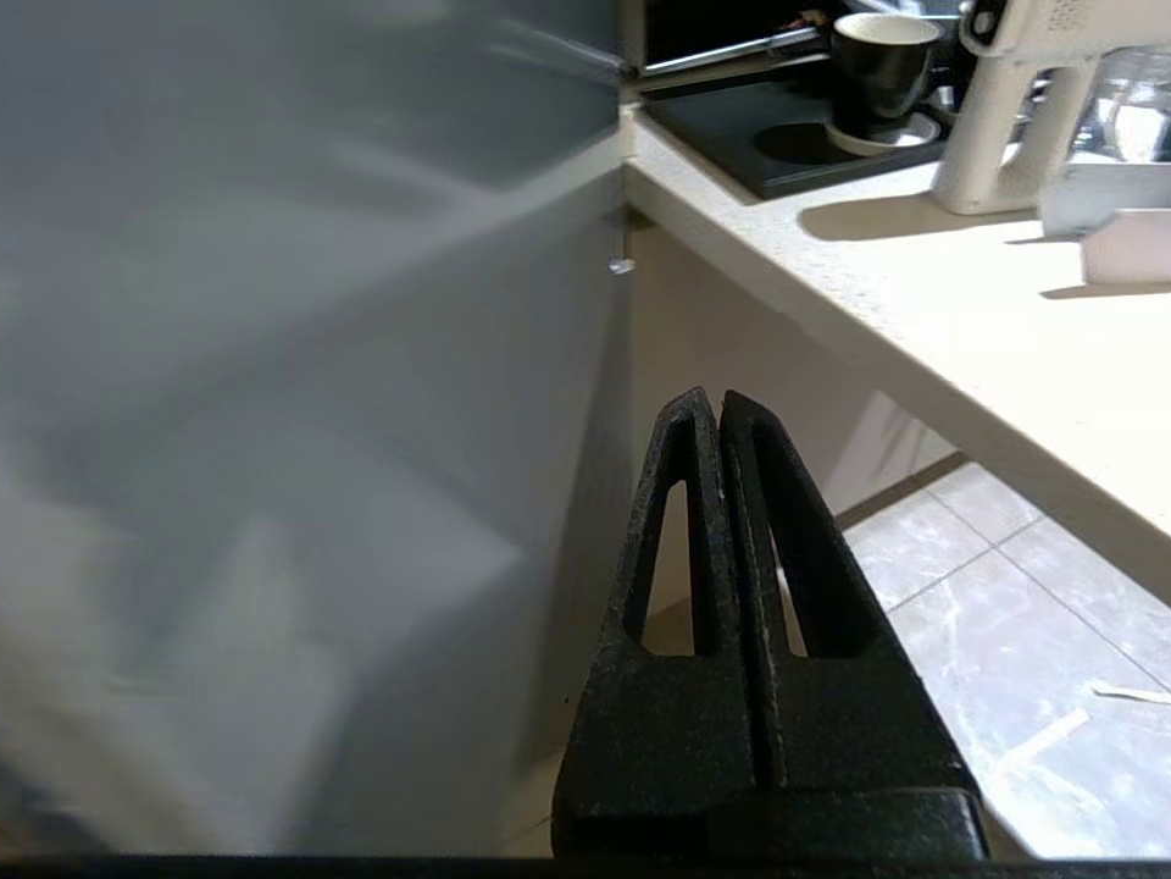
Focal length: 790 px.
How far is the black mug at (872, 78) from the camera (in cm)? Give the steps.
Actual span ≈ 8.0 cm
Edges: (838, 78), (930, 78)
Apparent span = 930 - 838 = 92 px
Distance from the camera = focal length * actual span / apparent span = 790 * 8.0 / 92 = 68.7 cm
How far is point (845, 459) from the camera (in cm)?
132.7
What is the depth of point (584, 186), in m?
0.645
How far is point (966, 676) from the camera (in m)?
1.312
